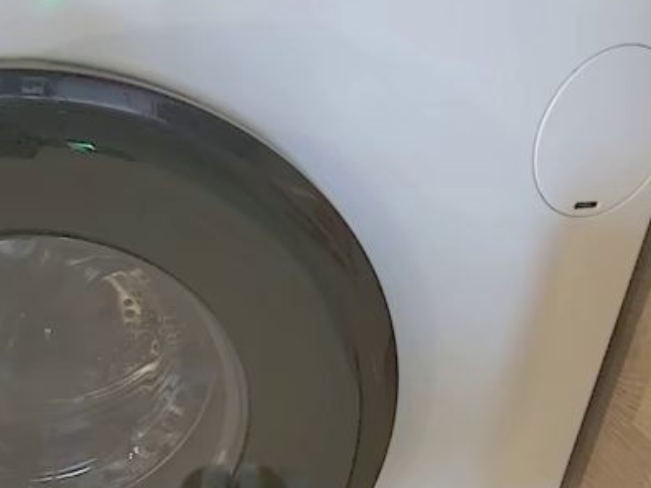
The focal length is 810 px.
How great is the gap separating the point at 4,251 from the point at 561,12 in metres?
0.369

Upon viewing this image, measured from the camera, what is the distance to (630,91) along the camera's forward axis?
580mm

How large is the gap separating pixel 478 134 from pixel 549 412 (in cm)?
26.1

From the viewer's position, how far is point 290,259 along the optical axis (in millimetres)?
495

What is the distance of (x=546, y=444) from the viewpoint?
0.697 m

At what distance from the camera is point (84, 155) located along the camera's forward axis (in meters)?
0.426

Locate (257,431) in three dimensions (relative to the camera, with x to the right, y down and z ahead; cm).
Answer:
(-4.8, 13.3, 56.8)

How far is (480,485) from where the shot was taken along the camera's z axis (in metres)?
0.691

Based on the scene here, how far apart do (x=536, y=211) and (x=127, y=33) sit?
0.302m

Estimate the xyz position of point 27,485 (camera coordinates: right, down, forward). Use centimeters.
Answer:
(-21.6, 17.4, 55.3)

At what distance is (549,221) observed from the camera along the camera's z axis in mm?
598

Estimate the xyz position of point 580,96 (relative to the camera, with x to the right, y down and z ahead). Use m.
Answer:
(0.163, -0.093, 0.568)

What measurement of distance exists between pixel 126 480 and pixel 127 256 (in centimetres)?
19.0

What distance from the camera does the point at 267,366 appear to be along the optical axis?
0.541m

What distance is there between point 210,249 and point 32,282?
0.116 meters

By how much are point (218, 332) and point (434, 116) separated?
0.193m

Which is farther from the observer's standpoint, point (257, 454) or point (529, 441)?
point (529, 441)

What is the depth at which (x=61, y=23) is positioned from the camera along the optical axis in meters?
0.436

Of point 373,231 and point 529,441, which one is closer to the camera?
point 373,231

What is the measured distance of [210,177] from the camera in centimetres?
45.5
